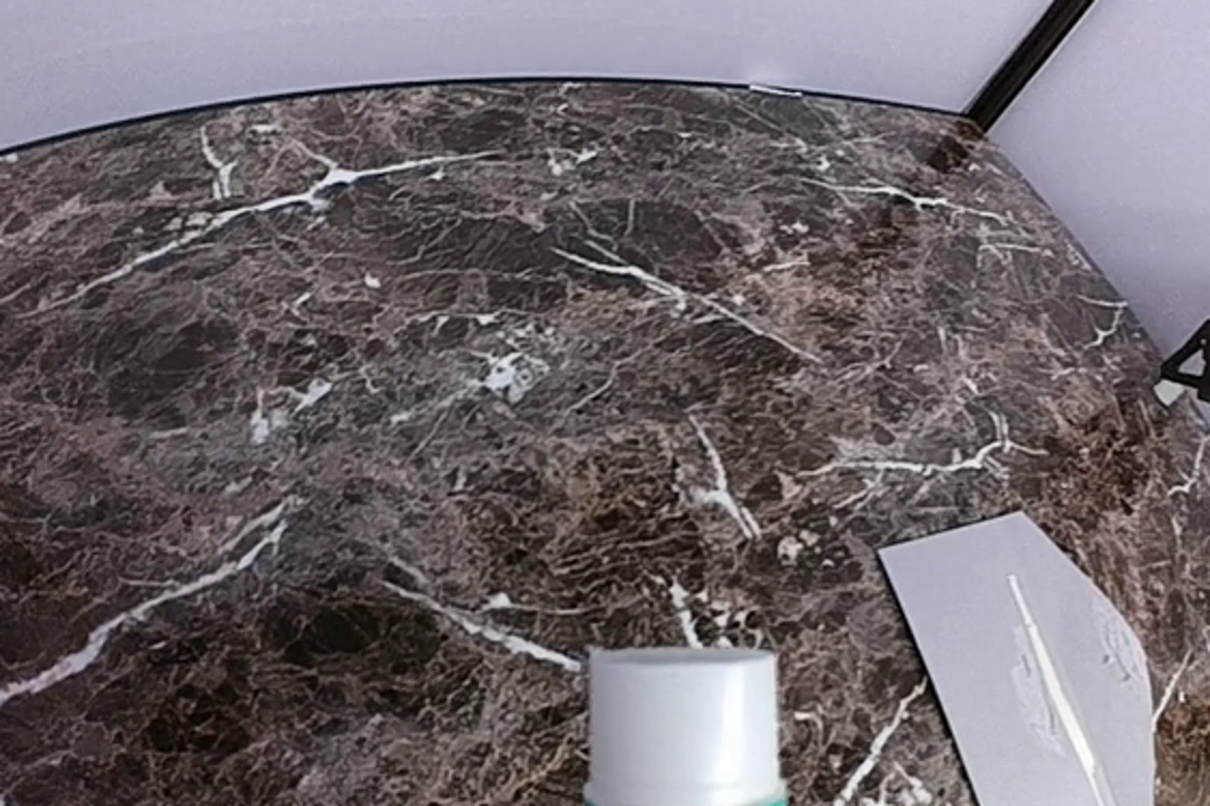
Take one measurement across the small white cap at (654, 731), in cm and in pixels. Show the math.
Actual size: about 2.0 cm
Endpoints: (589, 731), (776, 731)
Size in the image = 776 - 589 = 187 px
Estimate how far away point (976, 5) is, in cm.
64.9
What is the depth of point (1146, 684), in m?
0.411
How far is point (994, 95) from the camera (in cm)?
81.0
